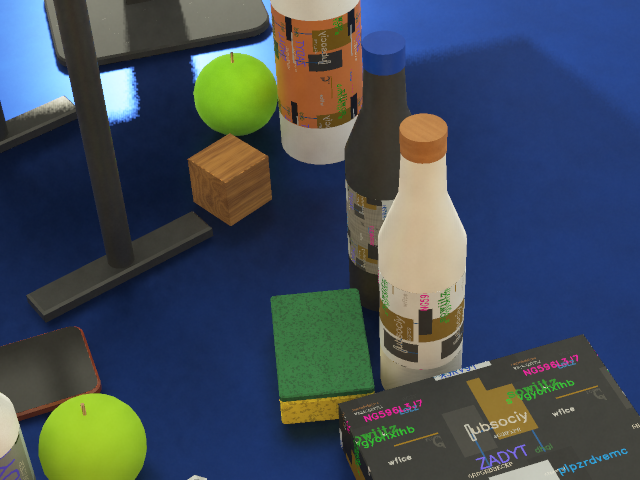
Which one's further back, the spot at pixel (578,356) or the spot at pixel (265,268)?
The spot at pixel (265,268)
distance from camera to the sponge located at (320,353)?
Around 95 cm
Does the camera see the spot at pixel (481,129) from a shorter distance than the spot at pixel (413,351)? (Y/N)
N
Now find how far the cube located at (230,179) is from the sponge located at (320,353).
Around 20 cm
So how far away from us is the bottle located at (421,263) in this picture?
Around 85 cm
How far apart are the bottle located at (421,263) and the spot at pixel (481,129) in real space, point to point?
Around 37 cm
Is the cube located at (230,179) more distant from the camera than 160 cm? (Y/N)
N
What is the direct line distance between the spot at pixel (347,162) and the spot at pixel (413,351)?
Around 15 cm
